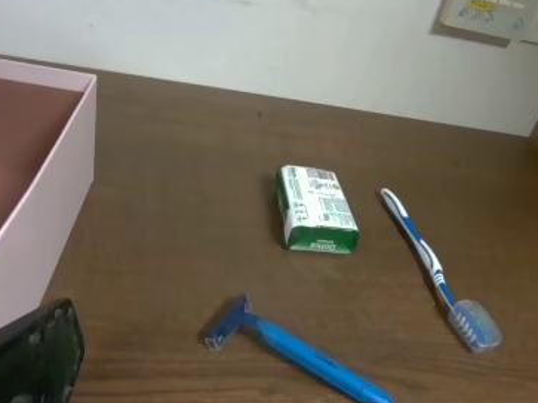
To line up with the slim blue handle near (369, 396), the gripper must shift right.
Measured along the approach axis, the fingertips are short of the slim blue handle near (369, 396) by 12.0 cm.
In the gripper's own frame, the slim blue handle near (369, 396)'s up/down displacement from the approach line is 17.2 cm down.
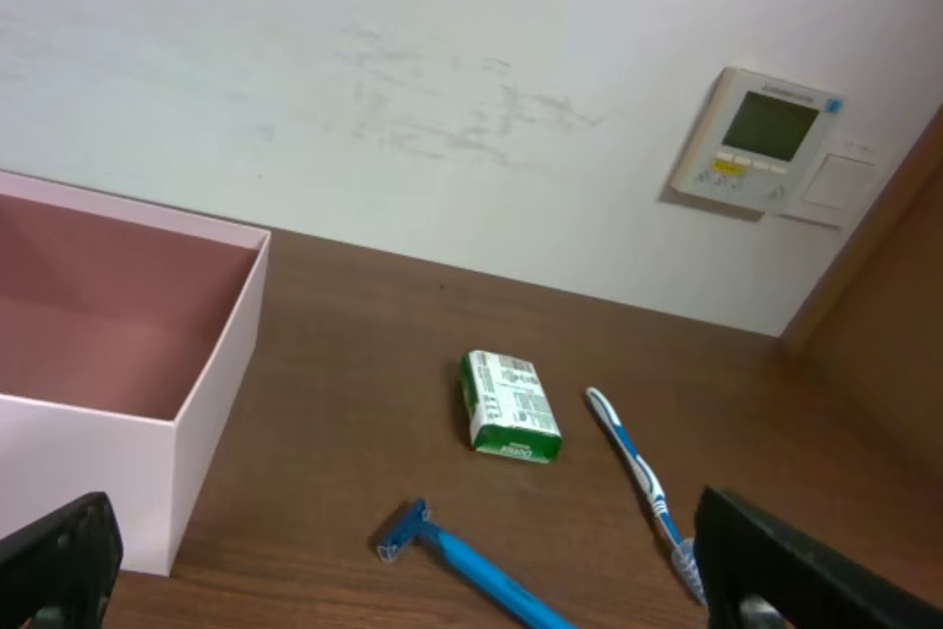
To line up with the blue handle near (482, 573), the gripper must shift right.
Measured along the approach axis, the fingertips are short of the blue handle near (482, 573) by 13.2 cm.
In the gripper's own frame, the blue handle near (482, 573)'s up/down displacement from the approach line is 16.3 cm down.
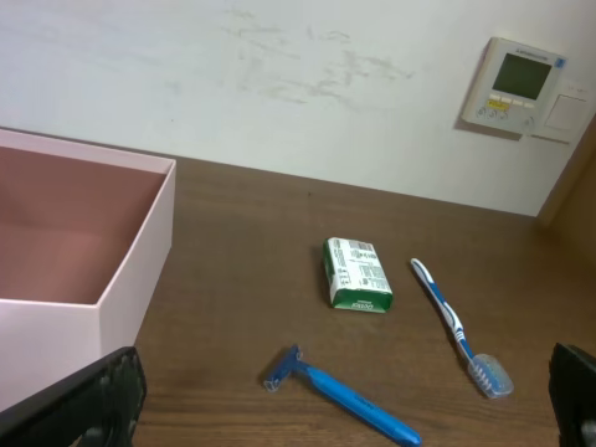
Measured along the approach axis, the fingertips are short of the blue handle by 14.1 cm.
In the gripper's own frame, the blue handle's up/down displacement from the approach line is 15.5 cm down.
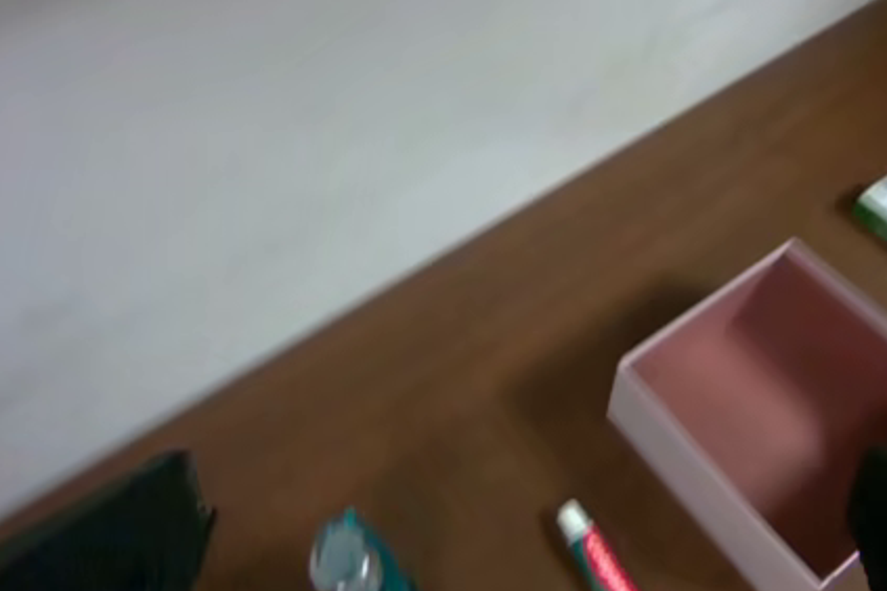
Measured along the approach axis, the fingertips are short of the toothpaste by 27.3 cm.
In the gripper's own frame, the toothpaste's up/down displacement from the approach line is 34.9 cm down.
